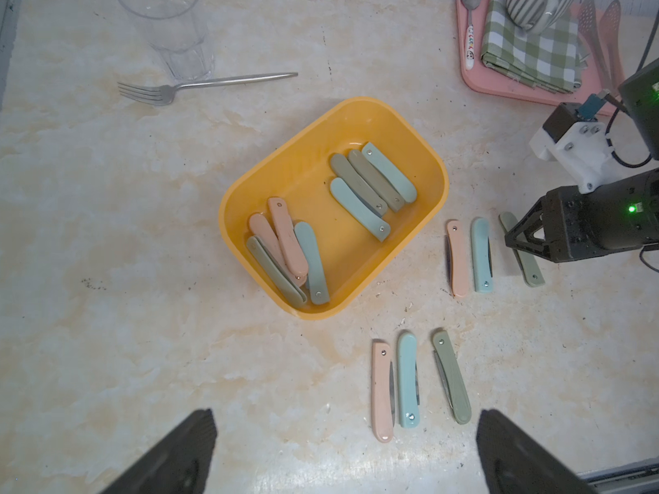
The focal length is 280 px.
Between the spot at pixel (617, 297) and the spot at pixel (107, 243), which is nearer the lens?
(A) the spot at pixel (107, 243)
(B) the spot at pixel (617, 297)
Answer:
(A) the spot at pixel (107, 243)
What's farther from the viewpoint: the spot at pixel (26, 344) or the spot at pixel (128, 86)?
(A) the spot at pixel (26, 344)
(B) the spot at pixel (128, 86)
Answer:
(B) the spot at pixel (128, 86)
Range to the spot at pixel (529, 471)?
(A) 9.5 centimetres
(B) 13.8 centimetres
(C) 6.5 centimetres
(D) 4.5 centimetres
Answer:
(C) 6.5 centimetres
